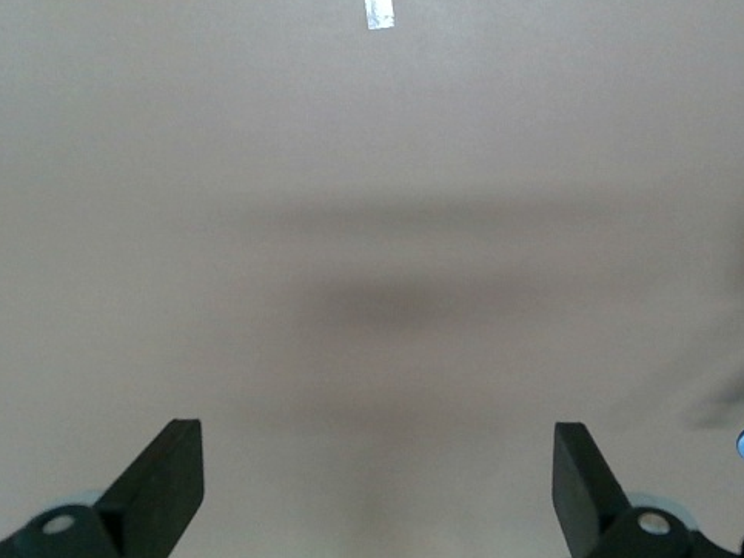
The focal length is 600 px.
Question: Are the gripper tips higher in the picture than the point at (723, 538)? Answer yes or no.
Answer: Yes

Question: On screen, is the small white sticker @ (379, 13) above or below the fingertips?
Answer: Above

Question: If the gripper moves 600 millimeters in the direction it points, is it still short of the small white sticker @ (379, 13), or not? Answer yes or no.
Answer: No

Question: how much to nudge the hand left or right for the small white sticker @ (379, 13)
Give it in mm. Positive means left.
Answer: 25

